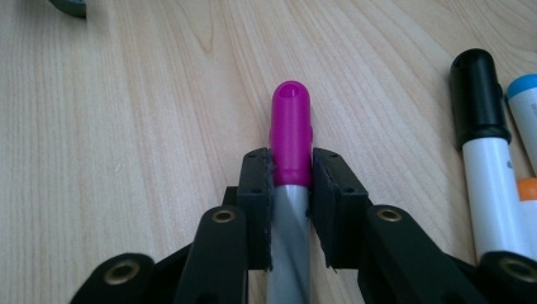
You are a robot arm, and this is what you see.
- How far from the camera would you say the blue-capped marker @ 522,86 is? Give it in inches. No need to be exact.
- About 5 in.
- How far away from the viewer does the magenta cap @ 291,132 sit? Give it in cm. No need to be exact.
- Approximately 9 cm.
